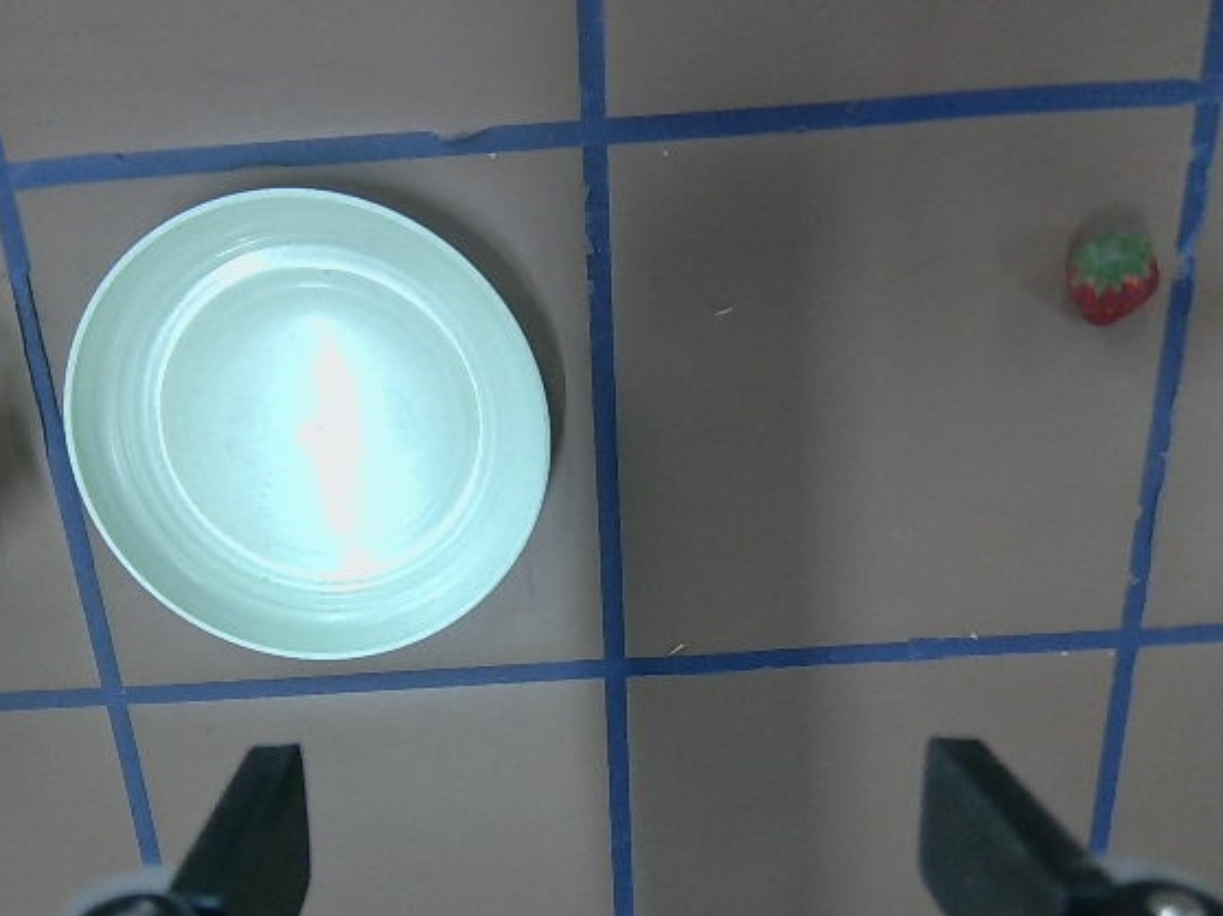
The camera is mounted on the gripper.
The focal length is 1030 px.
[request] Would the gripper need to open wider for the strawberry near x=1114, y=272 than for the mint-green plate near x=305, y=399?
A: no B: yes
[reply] A
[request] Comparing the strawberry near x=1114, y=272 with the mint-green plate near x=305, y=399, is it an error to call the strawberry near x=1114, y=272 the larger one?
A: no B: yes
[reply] B
